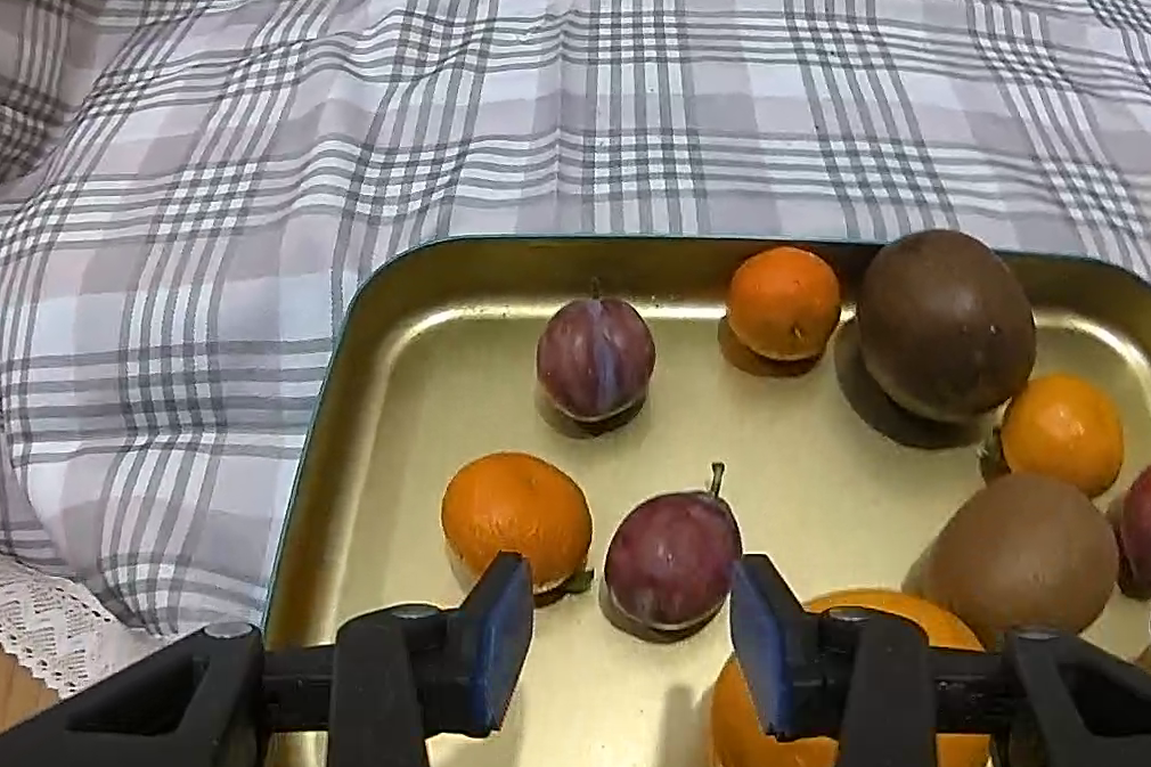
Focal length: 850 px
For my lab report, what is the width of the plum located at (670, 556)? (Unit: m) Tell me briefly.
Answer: Looks like 0.042 meters.
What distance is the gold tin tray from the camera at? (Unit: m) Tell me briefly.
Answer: Depth: 0.299 meters.
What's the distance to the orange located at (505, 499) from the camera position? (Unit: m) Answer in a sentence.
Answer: I'd say 0.232 meters.
